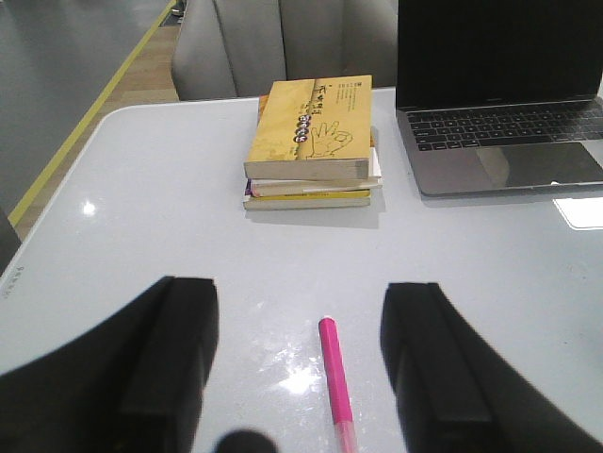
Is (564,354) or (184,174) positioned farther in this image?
(184,174)

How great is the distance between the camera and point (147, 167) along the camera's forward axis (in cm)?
64.9

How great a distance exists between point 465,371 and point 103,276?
0.482m

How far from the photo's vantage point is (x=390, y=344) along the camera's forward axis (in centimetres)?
9.9

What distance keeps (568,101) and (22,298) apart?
29.67 inches

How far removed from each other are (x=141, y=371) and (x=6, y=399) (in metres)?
0.022

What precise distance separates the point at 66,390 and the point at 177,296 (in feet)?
0.125

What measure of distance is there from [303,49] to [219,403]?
0.823 metres

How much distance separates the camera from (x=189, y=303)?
0.103m

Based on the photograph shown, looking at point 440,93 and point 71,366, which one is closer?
point 71,366

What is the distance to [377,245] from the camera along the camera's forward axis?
1.646ft

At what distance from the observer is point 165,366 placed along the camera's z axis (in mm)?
84

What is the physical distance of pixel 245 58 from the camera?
0.996 m

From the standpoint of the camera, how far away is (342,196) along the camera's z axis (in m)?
0.544

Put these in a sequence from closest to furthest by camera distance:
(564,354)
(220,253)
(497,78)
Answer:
1. (564,354)
2. (220,253)
3. (497,78)

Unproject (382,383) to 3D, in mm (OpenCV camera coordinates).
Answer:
(65, 145, 379)

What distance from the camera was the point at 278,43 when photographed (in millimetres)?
1017

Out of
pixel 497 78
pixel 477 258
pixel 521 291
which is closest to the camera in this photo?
pixel 521 291

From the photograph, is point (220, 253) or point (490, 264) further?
point (220, 253)

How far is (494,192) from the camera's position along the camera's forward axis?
0.549 metres

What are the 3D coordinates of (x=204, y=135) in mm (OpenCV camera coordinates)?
(-148, -107, 705)

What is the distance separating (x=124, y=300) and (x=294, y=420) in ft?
0.704

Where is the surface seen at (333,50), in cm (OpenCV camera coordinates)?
(6.7, -33.7, 100.9)
